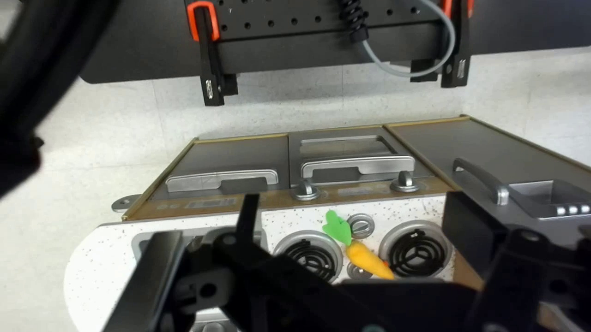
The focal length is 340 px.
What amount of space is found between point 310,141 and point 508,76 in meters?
0.64

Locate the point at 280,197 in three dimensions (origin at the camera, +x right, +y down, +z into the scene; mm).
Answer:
(-31, 60, 667)

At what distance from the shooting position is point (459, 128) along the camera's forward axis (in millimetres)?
933

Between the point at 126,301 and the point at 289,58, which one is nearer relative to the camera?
the point at 126,301

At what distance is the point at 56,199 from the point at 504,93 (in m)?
1.55

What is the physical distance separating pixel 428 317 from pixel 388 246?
571 mm

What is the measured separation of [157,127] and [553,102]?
49.69 inches

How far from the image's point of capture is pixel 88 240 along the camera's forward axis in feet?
2.11

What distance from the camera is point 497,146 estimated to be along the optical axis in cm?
76.4

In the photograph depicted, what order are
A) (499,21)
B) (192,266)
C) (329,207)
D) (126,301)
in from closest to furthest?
(126,301) < (192,266) < (499,21) < (329,207)

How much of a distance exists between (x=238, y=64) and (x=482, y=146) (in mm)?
632

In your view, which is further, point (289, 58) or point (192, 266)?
point (289, 58)

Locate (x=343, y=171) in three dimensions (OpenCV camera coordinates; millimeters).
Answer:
(105, 9, 746)

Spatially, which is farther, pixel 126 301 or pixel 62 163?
pixel 62 163

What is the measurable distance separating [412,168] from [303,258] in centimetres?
28.6

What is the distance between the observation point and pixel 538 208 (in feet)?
1.64

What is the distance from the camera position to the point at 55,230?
4.109 feet

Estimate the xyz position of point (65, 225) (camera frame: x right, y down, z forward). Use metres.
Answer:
(-0.847, 0.215, 1.245)

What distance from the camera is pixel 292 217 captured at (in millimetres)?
619

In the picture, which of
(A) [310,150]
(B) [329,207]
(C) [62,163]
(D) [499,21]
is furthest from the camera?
(C) [62,163]

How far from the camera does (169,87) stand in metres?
1.08

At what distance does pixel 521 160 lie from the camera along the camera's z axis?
2.209 ft

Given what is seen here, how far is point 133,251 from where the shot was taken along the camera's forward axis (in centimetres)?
65.1
